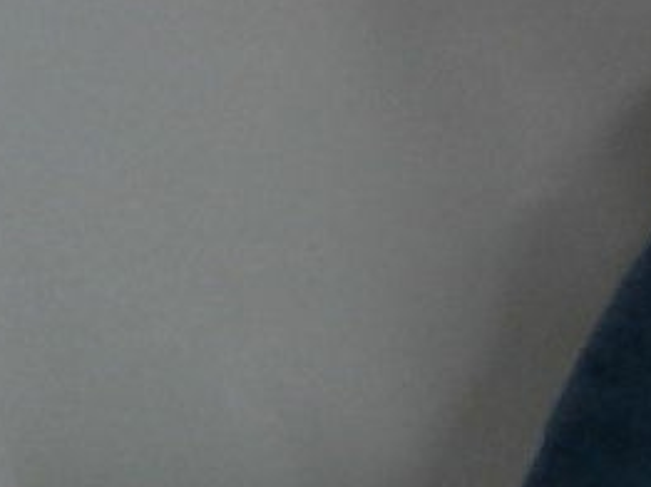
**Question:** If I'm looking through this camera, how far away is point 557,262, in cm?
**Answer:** That's 21.7 centimeters.

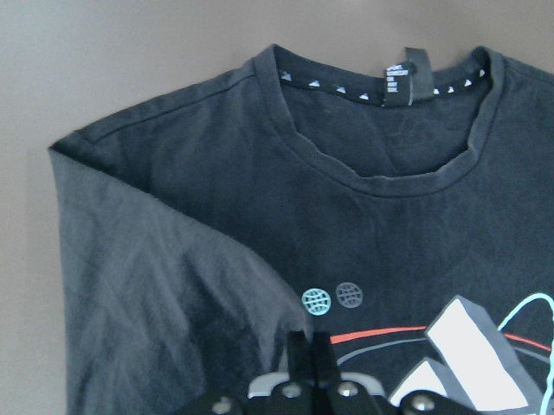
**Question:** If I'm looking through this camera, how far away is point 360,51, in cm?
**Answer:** That's 31.4 centimeters.

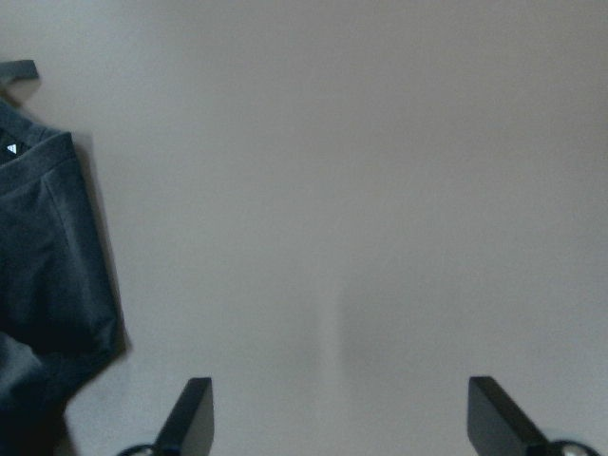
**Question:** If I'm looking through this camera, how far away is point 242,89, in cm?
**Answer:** That's 27.3 centimeters.

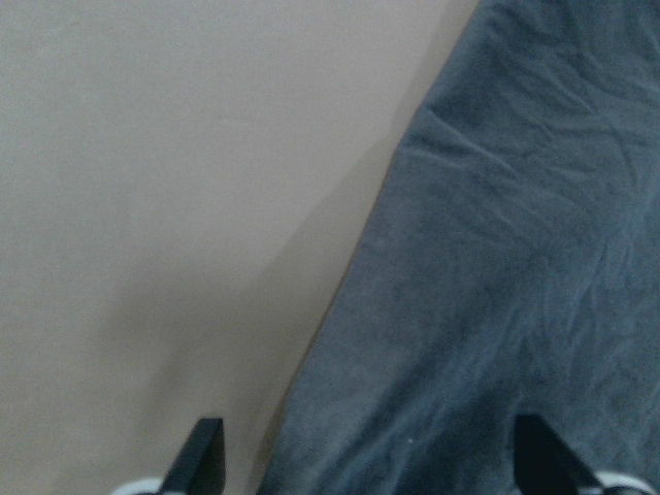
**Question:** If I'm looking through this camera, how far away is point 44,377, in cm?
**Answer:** That's 12.3 centimeters.

